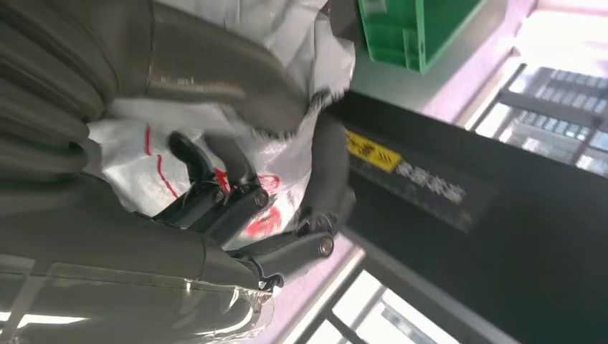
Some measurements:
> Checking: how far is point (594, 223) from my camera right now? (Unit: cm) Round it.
21
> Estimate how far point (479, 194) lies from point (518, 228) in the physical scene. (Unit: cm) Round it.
4
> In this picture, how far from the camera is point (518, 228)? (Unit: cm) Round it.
22
